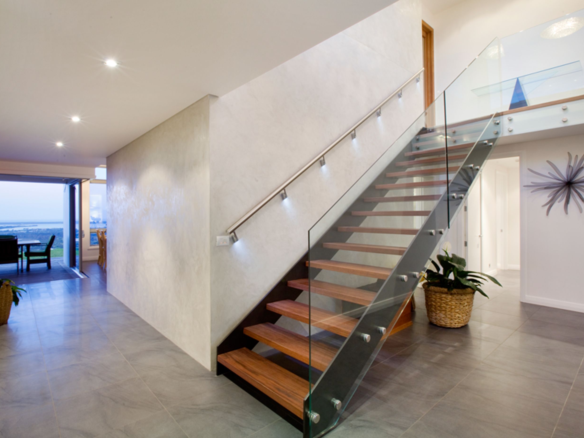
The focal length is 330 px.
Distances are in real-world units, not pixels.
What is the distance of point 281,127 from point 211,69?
3.72ft

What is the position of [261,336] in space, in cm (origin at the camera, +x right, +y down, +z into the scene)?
(-28, 103, 289)

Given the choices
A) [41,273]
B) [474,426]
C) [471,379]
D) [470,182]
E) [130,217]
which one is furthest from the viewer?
[41,273]

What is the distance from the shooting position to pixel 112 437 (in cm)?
202

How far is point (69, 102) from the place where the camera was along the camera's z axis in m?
3.01

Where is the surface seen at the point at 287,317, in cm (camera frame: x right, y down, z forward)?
(-5, 104, 348)

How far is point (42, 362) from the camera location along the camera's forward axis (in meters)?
3.07

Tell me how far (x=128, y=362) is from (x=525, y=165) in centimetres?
638

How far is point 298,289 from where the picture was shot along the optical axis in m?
3.52

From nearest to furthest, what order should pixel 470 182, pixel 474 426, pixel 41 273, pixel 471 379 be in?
pixel 474 426 → pixel 471 379 → pixel 470 182 → pixel 41 273

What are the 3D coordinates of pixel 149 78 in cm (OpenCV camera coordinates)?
(-112, -110, 253)

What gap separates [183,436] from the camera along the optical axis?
2.06 m

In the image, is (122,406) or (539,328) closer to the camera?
(122,406)

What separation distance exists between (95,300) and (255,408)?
416 centimetres

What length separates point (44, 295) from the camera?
5667 millimetres

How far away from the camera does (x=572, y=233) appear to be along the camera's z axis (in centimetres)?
516

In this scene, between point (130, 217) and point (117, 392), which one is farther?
point (130, 217)

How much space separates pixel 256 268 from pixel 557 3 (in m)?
7.53

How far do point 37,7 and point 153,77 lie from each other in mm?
902

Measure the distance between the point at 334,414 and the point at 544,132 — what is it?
5.06 meters

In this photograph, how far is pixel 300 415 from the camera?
210 centimetres

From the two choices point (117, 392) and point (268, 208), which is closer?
point (117, 392)

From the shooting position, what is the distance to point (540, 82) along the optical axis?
5.02 m
